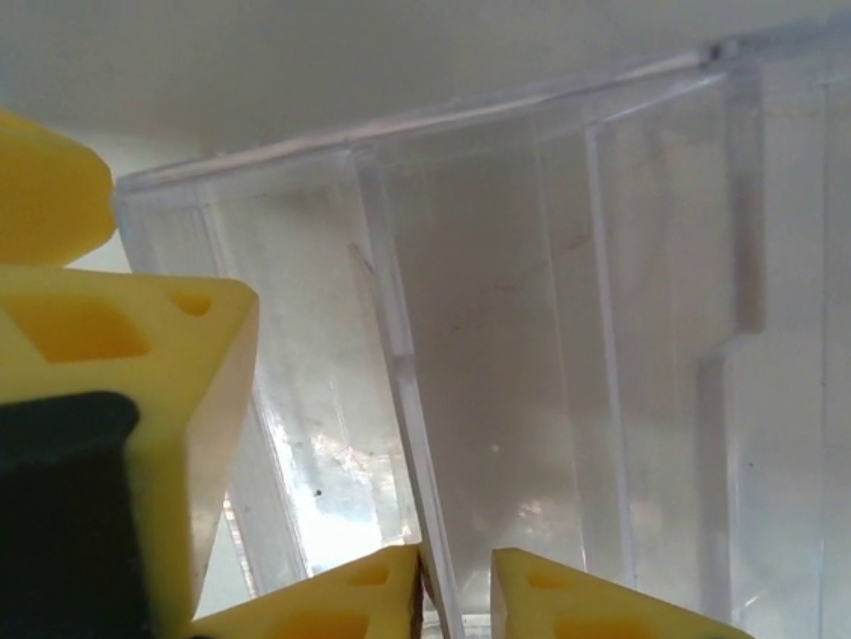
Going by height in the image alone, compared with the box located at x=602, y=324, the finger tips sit lower.
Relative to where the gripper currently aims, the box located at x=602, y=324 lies 2.6 centimeters right and 3.0 centimeters up.
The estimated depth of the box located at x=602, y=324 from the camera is 10.9 centimeters.
